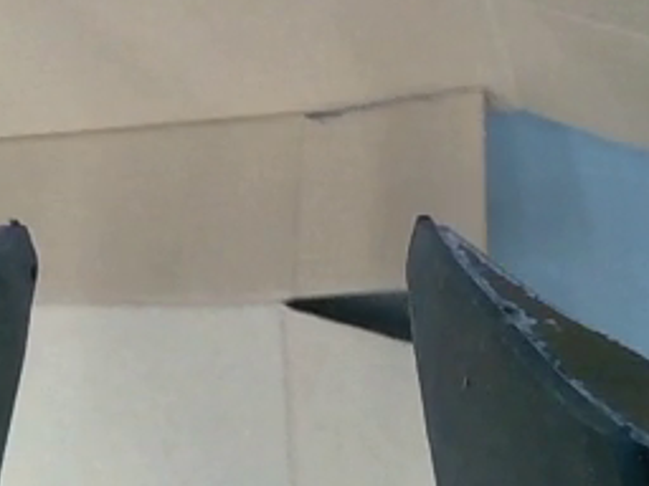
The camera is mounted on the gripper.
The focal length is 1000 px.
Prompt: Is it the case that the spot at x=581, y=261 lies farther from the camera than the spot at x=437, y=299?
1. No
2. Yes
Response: 2. Yes

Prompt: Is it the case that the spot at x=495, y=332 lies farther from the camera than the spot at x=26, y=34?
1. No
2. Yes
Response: 1. No

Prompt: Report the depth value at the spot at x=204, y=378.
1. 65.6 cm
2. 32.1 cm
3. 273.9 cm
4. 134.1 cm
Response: 2. 32.1 cm

